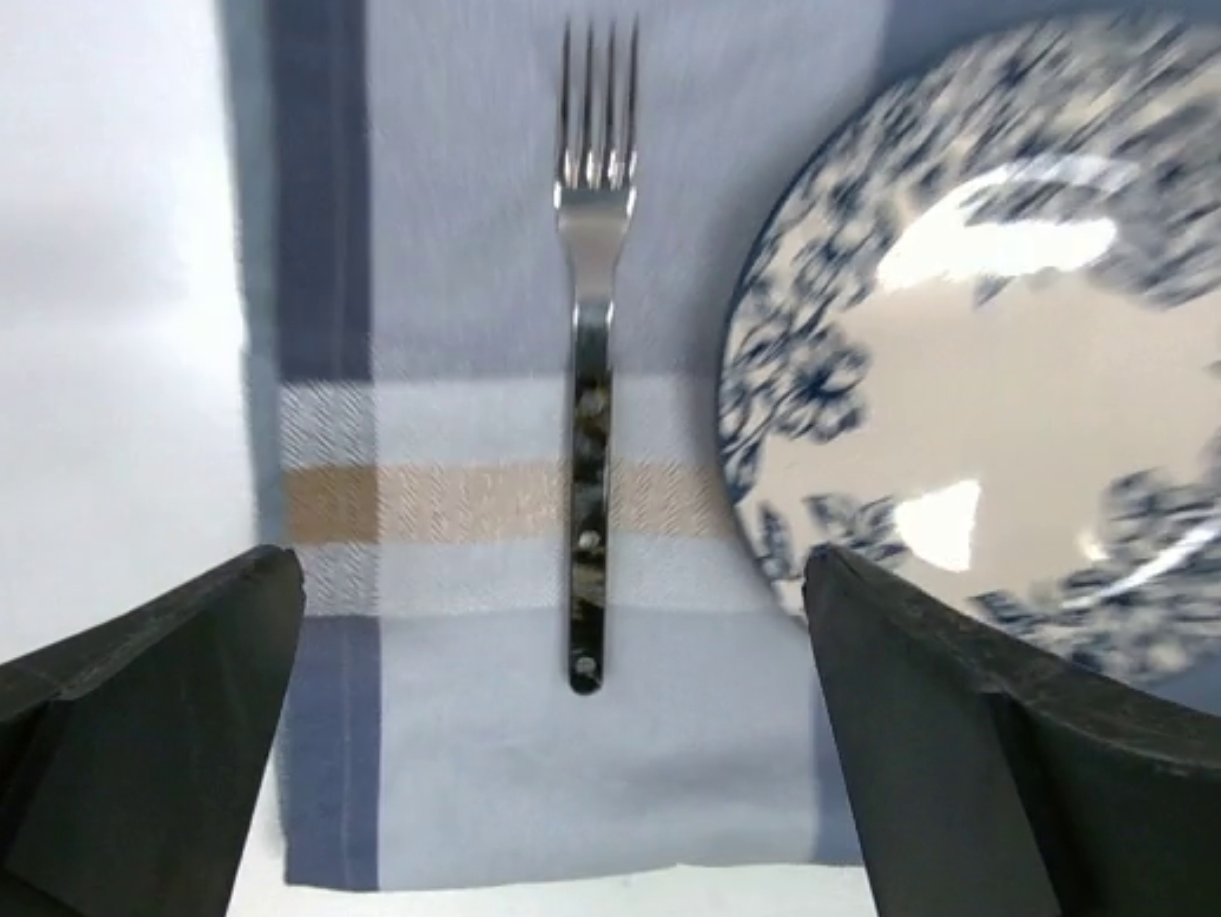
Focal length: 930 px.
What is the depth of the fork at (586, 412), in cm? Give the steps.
Actual size ≈ 21.0 cm
Endpoints: (576, 691), (600, 39)
Size in pixels = √((600 - 576)² + (691 - 39)²) = 652 px
Depth = focal length · actual size / size in pixels = 930 · 21.0 / 652 = 30.0 cm
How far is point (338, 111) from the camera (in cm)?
27.7
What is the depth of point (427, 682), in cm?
31.8
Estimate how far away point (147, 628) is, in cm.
10.4
